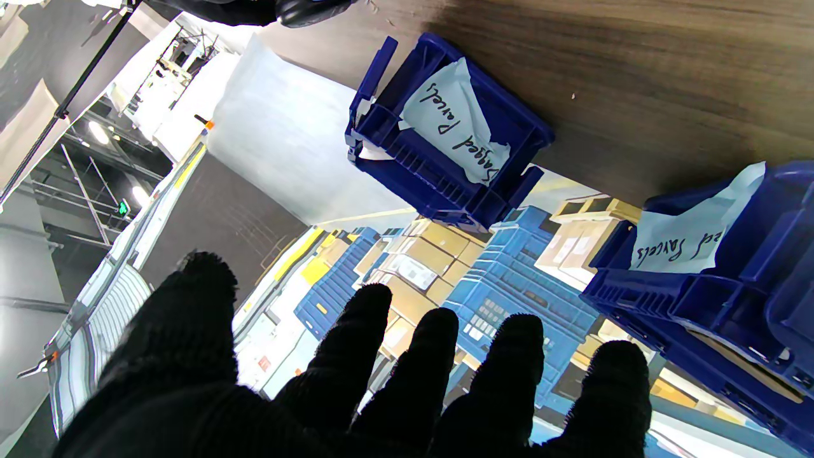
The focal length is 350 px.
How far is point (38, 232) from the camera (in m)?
2.809
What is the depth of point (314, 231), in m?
0.749
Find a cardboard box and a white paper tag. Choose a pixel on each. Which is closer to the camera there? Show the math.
Cardboard box: at (439, 290), depth ~ 56.7 cm
White paper tag: at (442, 112), depth ~ 37.1 cm
Comparison: 37.1 < 56.7
Answer: white paper tag
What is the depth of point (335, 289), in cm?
65.1
